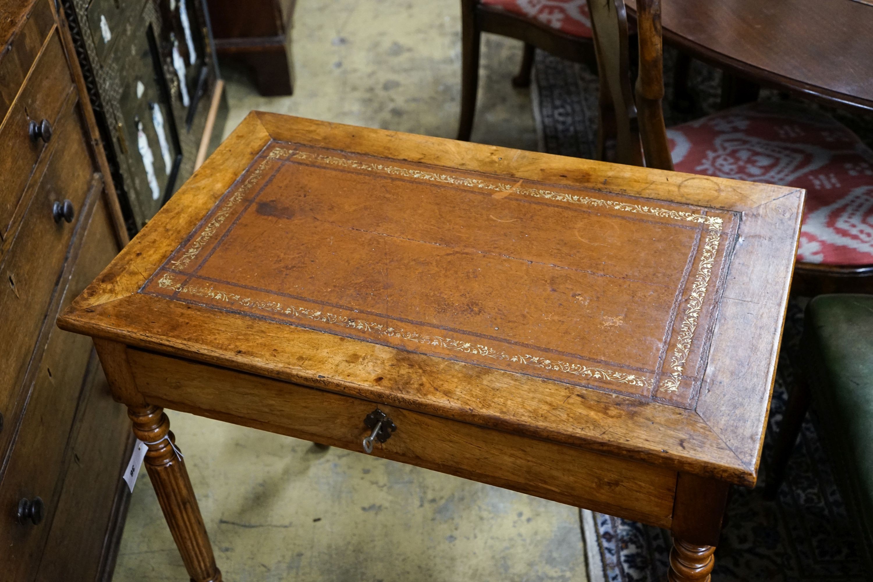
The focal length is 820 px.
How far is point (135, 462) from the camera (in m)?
1.30
